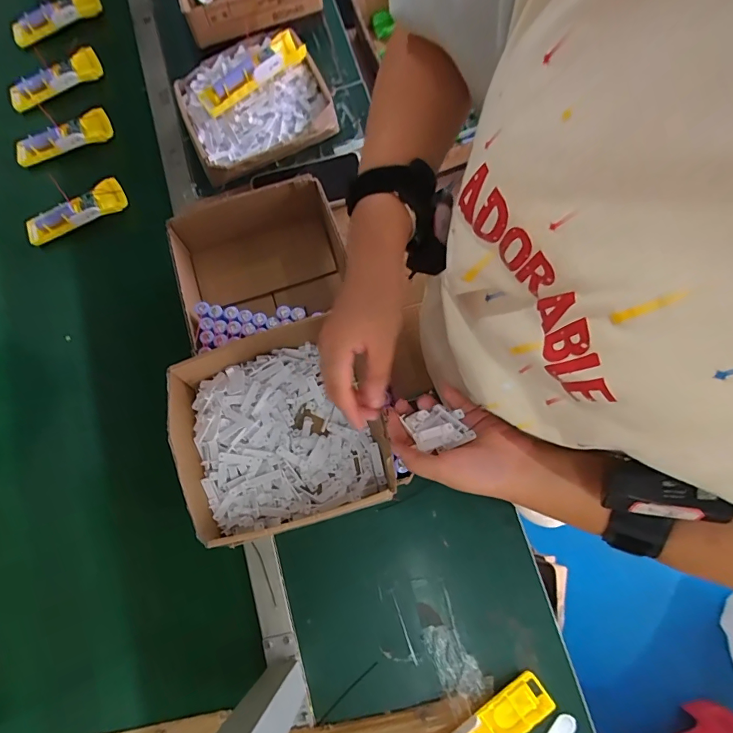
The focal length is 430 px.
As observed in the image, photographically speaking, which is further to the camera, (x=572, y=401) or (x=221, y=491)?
(x=221, y=491)

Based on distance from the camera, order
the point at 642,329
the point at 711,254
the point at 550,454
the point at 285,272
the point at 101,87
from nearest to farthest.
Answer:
the point at 711,254 → the point at 642,329 → the point at 550,454 → the point at 285,272 → the point at 101,87

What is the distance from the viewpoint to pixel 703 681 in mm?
1034

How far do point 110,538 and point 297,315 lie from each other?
0.65m

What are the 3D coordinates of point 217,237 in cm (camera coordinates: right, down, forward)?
(-21.2, -17.5, 61.8)

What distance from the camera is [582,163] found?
218 millimetres

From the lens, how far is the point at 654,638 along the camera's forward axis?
109.0 cm

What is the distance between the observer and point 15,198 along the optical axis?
85.5cm

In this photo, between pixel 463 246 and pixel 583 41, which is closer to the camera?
pixel 583 41

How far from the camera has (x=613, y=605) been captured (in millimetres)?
1117

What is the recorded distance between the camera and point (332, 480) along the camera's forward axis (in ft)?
1.50

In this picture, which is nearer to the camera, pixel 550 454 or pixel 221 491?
pixel 550 454

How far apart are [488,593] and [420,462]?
0.24m

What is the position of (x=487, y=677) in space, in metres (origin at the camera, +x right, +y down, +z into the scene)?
(0.136, 0.357, 0.462)

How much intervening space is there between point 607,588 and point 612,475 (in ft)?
3.55

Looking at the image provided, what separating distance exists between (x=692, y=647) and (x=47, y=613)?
146.4 cm

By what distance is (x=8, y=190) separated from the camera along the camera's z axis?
0.85 m

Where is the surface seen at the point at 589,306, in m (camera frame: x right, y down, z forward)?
(0.112, -0.027, 0.237)

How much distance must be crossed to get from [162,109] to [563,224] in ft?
2.40

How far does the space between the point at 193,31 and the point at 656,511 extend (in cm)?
84.7

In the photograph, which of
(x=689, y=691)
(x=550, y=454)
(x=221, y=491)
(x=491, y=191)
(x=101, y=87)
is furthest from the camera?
(x=689, y=691)

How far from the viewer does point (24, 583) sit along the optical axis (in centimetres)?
67.9

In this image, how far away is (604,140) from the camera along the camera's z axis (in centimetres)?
20.8
